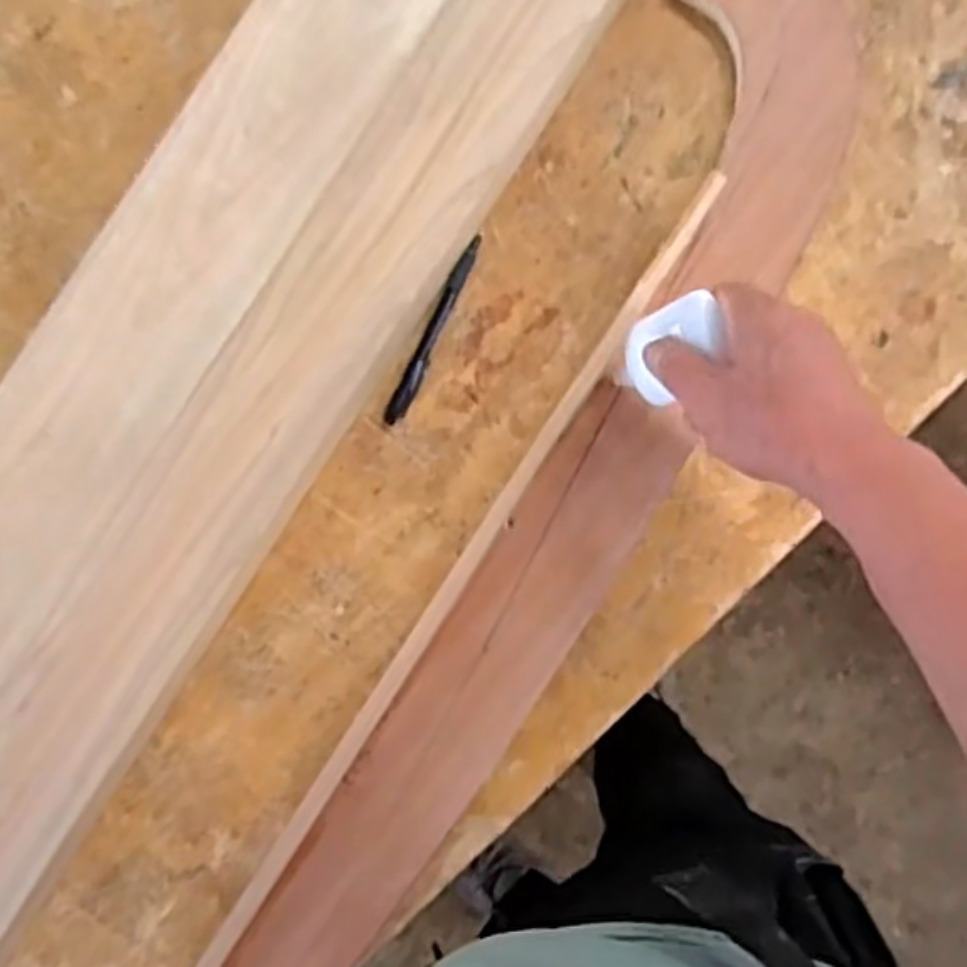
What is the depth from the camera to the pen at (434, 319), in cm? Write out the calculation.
Edges: (479, 236), (388, 428)
Physical size across the view ≈ 13.4 cm
Size in the image = sqrt((479 - 388)^2 + (428 - 236)^2) = 212 px
Focal length ≈ 980 px
Distance = focal length * physical size / size in the image = 980 * 13.4 / 212 = 61.9 cm
